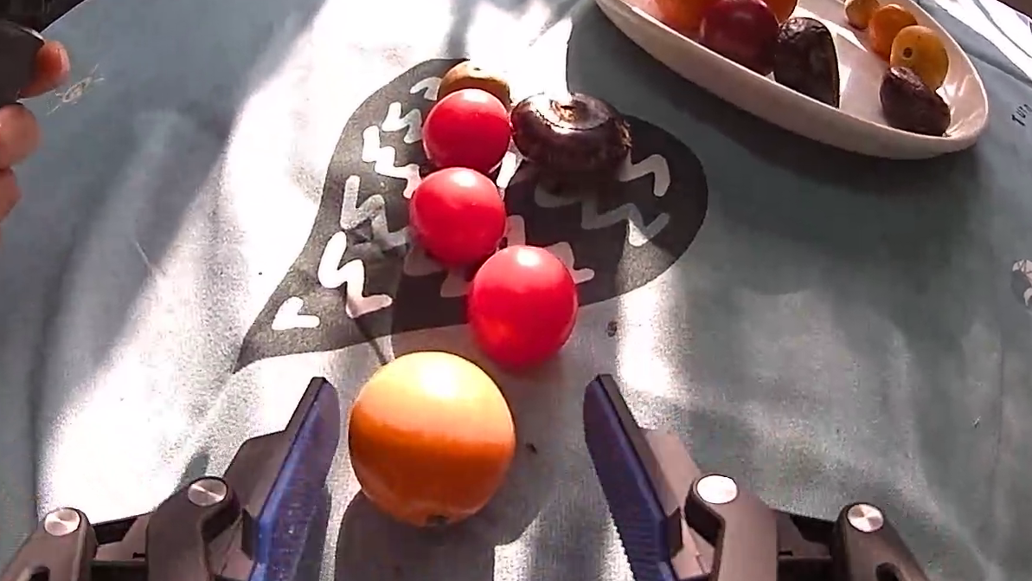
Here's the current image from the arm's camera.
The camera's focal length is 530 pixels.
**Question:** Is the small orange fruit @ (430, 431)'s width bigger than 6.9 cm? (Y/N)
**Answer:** N

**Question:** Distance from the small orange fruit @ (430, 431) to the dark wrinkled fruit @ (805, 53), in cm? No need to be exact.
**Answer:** I get 20 cm.

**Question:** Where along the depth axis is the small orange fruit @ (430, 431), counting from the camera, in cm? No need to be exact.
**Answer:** Close to 10 cm.

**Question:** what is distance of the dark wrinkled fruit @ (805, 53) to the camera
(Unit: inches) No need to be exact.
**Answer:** 7 in from the camera.

